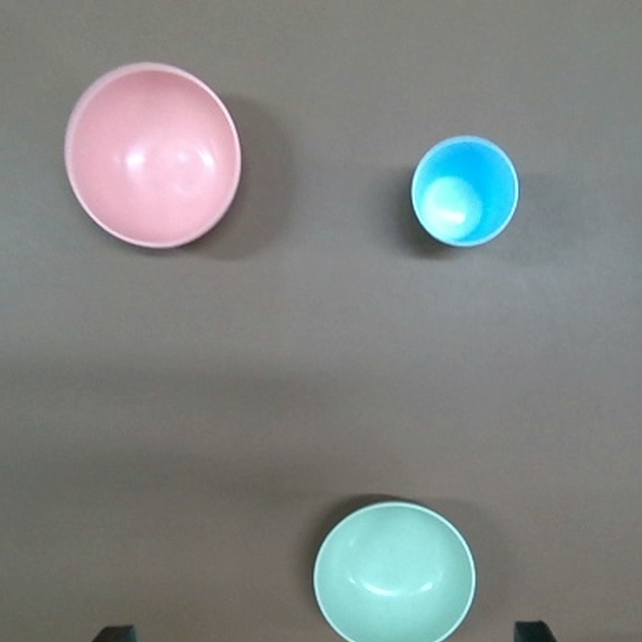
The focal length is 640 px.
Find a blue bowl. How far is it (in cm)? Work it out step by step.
Pixel: (462, 188)
Edges: (464, 137), (464, 245)
Size in pixels = 245 - 137 = 108 px
Real size ~ 8.1 cm
Depth = focal length * real size / size in pixels = 640 * 8.1 / 108 = 48.0 cm
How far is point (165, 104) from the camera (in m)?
0.498
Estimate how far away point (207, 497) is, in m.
0.574
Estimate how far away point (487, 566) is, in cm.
58.1
